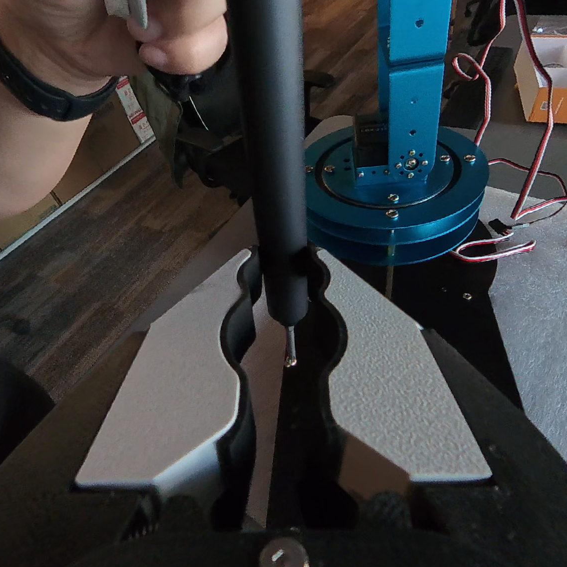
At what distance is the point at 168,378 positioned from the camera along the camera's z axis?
8.3 centimetres

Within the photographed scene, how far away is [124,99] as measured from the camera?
2576 millimetres

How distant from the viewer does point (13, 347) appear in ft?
5.730

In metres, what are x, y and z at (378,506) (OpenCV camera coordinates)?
(0.014, 0.033, 0.059)

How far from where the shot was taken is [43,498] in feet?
0.203

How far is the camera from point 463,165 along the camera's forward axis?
0.796 feet

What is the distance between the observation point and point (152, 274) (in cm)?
191.7

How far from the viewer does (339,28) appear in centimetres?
382.3

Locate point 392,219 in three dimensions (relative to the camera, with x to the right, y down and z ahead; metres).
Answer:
(0.060, -0.035, 0.220)

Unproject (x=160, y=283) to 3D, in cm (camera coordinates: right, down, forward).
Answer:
(-56.0, 0.1, 186.8)

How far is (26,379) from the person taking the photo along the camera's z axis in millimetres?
360

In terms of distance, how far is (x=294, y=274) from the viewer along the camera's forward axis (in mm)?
134
